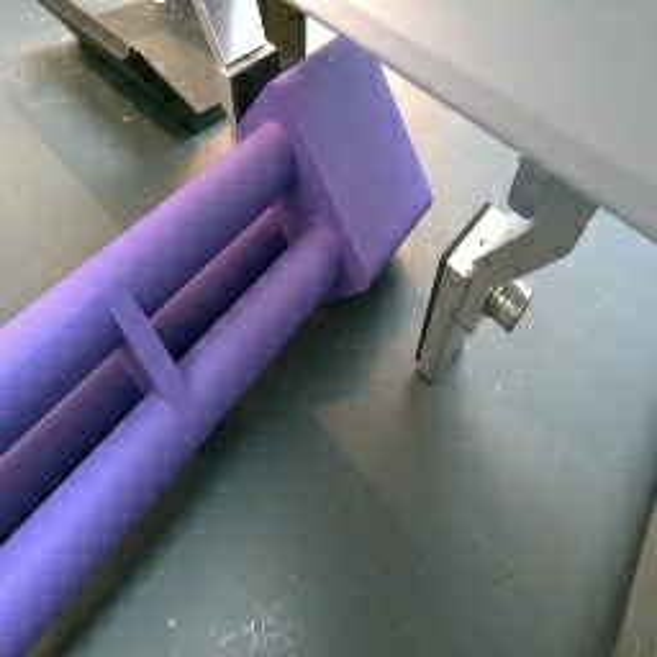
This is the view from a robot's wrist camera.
Prompt: Is the spot at (91, 632) nearer the camera than the spot at (257, 406), or is it the reverse? Tell me briefly.
Response: Should be the spot at (91, 632).

Prompt: For this image, determine the depth of the spot at (291, 162). Tell me briefly.
Response: Roughly 11.4 cm from the viewpoint.

Prompt: Need depth of the spot at (519, 535) from the camera. Answer in a sentence.
Response: I'd say 10.5 cm.

Prompt: Where along the depth axis is the spot at (129, 375), counting from the camera? Tell me briefly.
Response: Maybe 10.4 cm.

Prompt: What's the z-distance of the spot at (499, 450) from the camera? Answer in a sentence.
Response: The camera is 11.7 cm from the spot at (499, 450).

Prompt: how far away is the spot at (103, 355) from the camera in this shot
Tell me briefly.
Response: Roughly 8.8 cm from the viewpoint.

